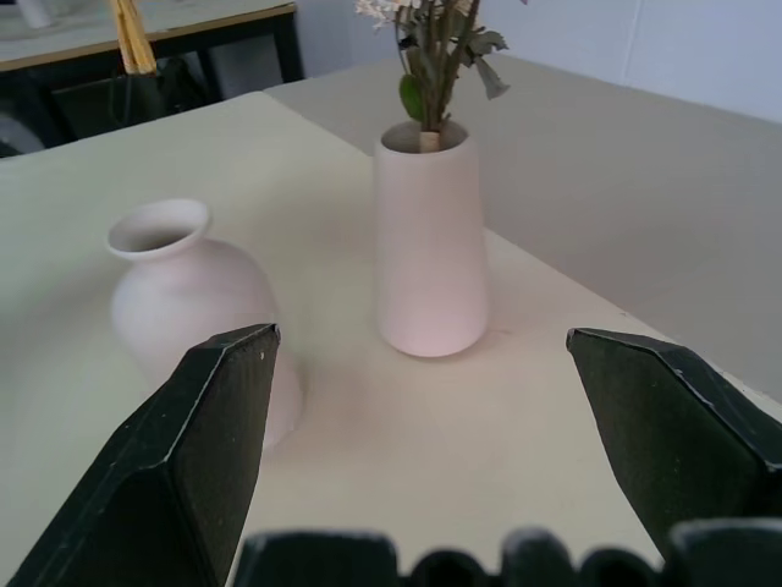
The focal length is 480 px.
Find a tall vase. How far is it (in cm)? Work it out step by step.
Location: (433, 292)
Opposite edges: (378, 240), (483, 239)
Size in the image = √((483 − 378)² + (240 − 239)²) = 105 px
True size ≈ 6.1 cm
Distance from the camera = focal length × true size / size in the image = 480 × 6.1 / 105 = 27.9 cm
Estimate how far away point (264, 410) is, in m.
0.098
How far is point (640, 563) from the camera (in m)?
0.048
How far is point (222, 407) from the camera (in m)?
0.072
